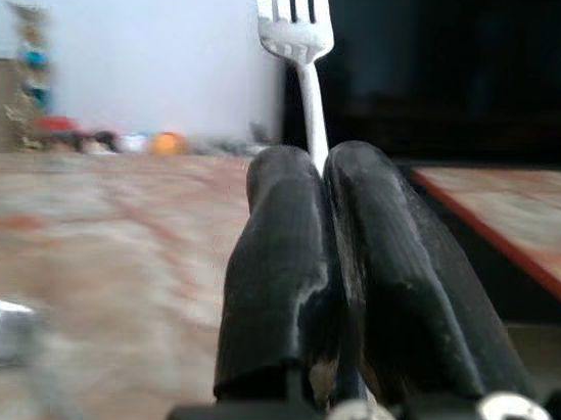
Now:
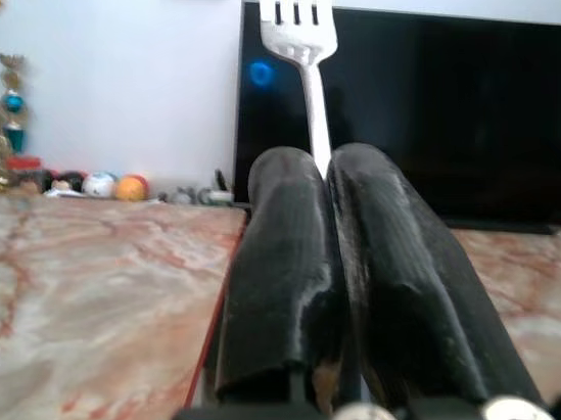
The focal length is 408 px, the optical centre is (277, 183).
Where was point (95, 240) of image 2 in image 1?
[172, 200]
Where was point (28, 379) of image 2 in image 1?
[197, 351]
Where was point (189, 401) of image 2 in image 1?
hidden
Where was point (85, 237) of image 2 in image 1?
[159, 197]
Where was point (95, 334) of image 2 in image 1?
hidden
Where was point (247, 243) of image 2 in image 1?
on the gripper
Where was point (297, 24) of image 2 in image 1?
moved
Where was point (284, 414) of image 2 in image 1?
on the gripper
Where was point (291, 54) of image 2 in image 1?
moved
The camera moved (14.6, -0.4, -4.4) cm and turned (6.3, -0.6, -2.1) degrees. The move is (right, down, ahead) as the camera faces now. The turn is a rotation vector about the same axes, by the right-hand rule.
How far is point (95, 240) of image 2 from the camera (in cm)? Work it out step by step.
In image 1: (172, 200)
Lens distortion: small
Corrected for the turn = (172, 200) rotated by (-6.3, 0.6, 2.1) degrees = (174, 241)
Shift in x = 174 - 95 = 79 px
Pixels from centre = 174 - 277 = -103 px
Depth = (focal length × move right - pixels from centre × move ahead) / shift = (408 × 14.6 - (-103) × (-4.4)) / 79 = (5956.8 - 453.2) / 79 = 5503.6 / 79 = 69.7 cm
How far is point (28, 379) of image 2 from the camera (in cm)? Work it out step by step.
In image 1: (197, 351)
Lens distortion: small
Corrected for the turn = (197, 351) rotated by (-6.3, 0.6, 2.1) degrees = (190, 403)
Shift in x = 190 - 28 = 162 px
Pixels from centre = 190 - 277 = -87 px
Depth = (focal length × move right - pixels from centre × move ahead) / shift = (408 × 14.6 - (-87) × (-4.4)) / 162 = (5956.8 - 382.8) / 162 = 5574 / 162 = 34.4 cm
